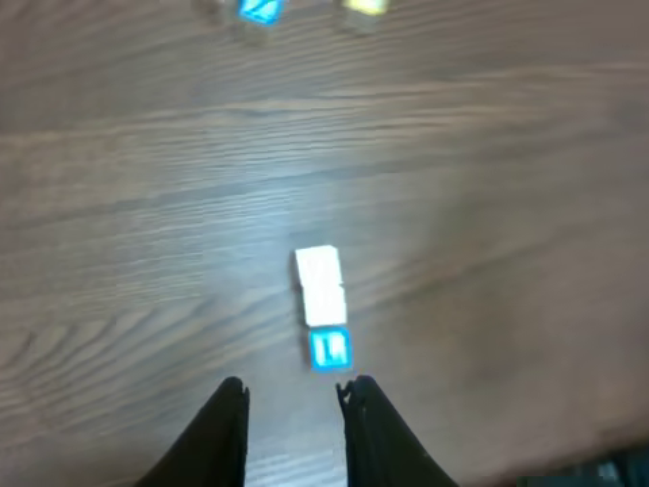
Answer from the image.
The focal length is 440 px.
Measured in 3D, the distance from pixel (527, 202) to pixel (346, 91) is 0.20 m.
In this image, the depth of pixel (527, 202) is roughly 0.43 m.
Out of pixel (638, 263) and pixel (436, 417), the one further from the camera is pixel (638, 263).
